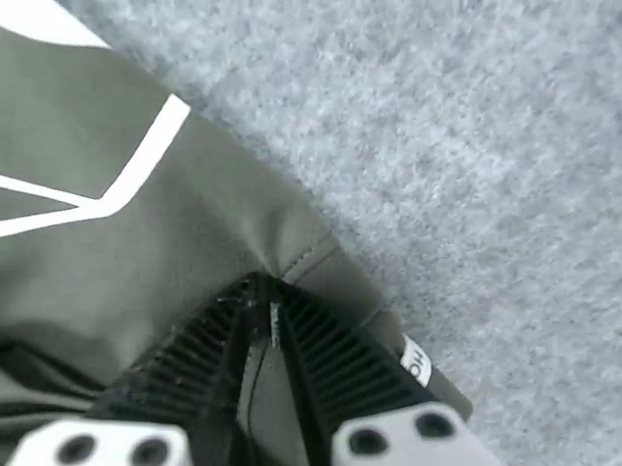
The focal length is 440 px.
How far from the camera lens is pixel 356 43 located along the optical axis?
3.94 inches

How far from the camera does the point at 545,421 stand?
14.8cm

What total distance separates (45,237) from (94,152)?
0.026m

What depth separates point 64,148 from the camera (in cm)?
10.0

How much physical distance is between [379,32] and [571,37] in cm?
4.4

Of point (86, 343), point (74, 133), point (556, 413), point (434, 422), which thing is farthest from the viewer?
point (556, 413)

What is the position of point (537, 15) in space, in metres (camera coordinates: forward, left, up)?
(0.099, -0.052, 0.047)

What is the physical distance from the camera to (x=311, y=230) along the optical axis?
0.372 ft

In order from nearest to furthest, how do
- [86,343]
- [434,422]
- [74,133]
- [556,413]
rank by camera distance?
[434,422] → [74,133] → [86,343] → [556,413]

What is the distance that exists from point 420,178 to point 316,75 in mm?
37

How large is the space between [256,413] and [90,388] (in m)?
0.047

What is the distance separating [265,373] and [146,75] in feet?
0.275

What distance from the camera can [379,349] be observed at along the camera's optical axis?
0.098 m

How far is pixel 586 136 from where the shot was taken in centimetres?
11.0

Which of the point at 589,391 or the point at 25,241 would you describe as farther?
the point at 589,391

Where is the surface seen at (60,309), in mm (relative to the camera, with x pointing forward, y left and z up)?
(116, 64, -21)

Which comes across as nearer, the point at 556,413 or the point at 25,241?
the point at 25,241

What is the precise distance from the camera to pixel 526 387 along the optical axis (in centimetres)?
14.2

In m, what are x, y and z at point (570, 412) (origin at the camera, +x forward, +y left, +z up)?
(0.147, -0.088, -0.062)

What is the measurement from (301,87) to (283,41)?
0.011m

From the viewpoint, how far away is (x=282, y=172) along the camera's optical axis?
111 millimetres

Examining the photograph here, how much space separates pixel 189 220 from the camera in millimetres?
109

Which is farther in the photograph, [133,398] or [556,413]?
[556,413]
